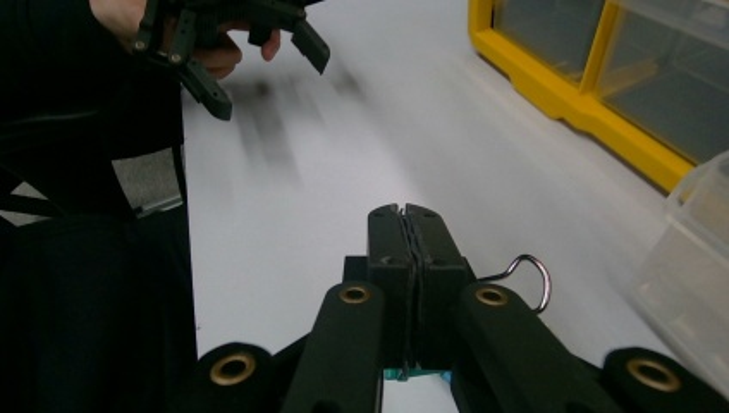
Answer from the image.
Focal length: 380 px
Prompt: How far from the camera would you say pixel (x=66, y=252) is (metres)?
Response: 0.290 metres

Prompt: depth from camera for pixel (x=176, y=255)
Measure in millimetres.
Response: 366 millimetres

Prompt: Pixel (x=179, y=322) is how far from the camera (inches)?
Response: 11.8 inches

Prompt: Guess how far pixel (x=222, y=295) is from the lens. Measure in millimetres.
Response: 236 millimetres

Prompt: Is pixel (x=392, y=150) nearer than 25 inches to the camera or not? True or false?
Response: True

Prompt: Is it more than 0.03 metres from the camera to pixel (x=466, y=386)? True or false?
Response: True

